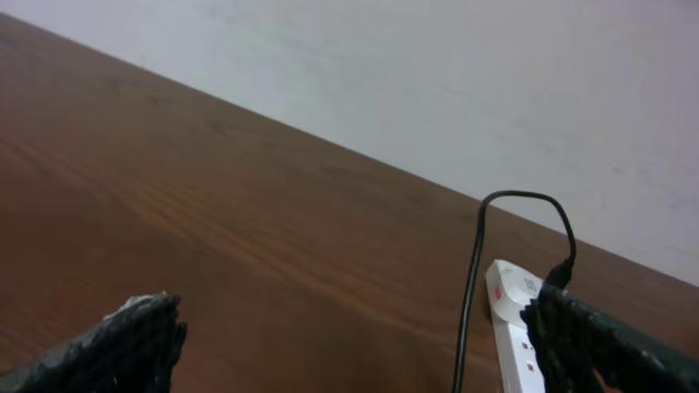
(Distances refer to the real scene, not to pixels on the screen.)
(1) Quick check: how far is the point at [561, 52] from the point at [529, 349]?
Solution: roughly 54.8 cm
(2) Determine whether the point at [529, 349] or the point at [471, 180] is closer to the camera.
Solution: The point at [529, 349] is the nearer one.
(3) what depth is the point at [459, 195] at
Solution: Somewhere near 60.6 cm.
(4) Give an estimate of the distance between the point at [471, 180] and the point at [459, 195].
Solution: Around 3.6 cm, point to point.
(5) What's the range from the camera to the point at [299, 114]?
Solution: About 63.6 cm from the camera.
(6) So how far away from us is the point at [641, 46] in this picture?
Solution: Roughly 47.9 cm from the viewpoint.
